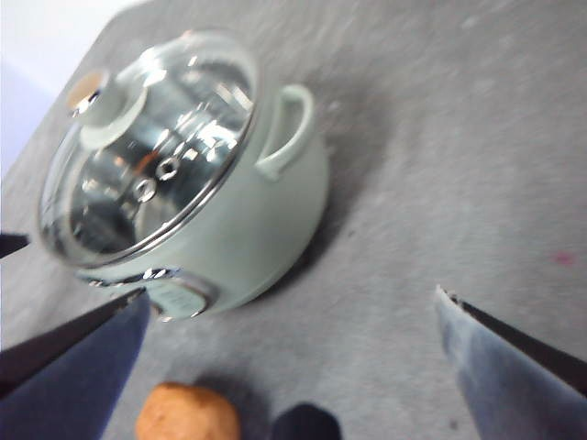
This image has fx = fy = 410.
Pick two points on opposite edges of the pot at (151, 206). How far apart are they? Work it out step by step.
Real size ≈ 20.4 cm
Opposite edges: (73, 117), (312, 233)
Apparent size = sqrt((312 - 73)^2 + (233 - 117)^2) = 266 px
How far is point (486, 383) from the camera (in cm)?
8.8
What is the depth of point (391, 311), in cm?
31.9
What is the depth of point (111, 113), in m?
0.31
